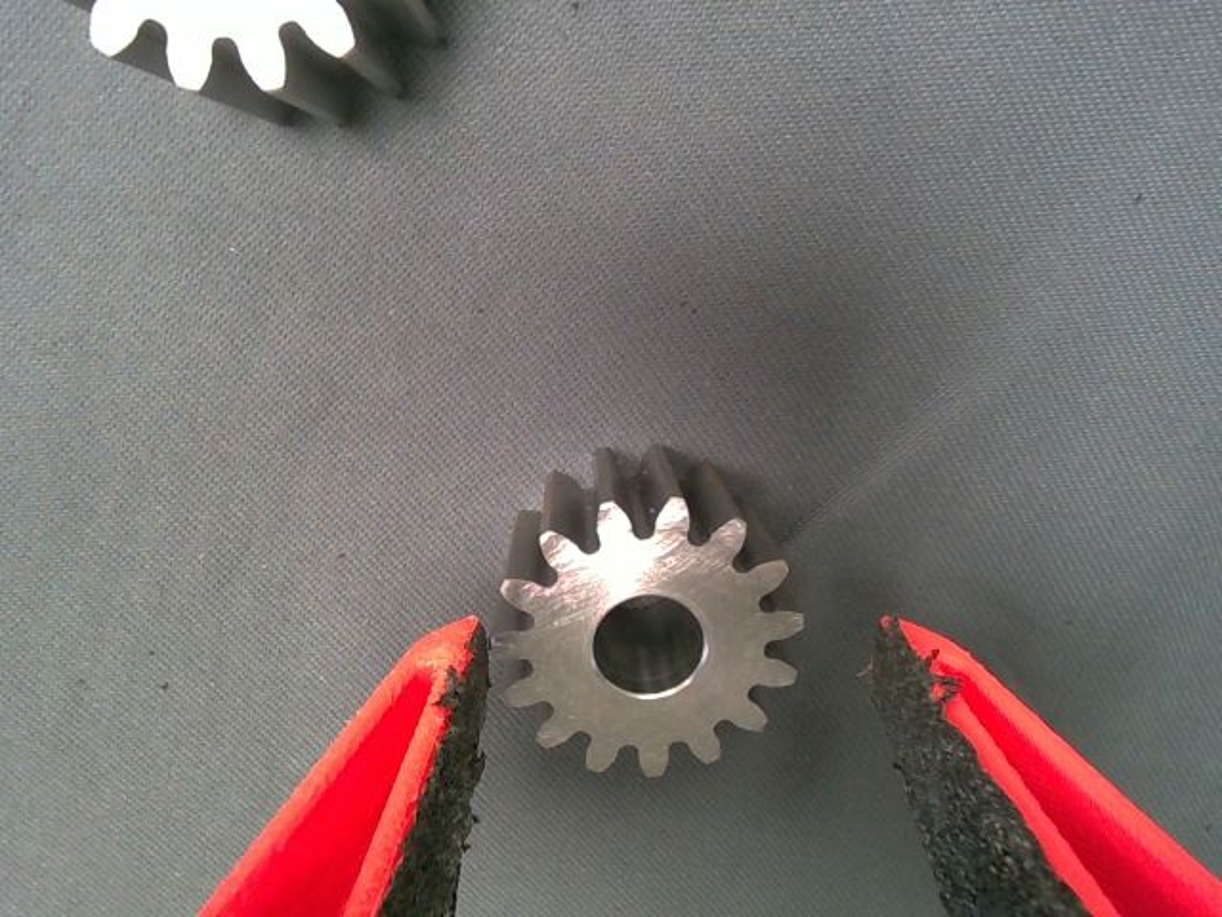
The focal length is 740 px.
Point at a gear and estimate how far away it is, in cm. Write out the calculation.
Pixel: (646, 639)
Endpoints: (505, 597), (800, 626)
Apparent span = sqrt((800 - 505)**2 + (626 - 597)**2) = 296 px
True span ~ 3.8 cm
Distance = focal length * true span / apparent span = 740 * 3.8 / 296 = 9.5 cm
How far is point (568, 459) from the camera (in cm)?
11.4
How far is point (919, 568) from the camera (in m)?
0.123
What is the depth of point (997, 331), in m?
0.112
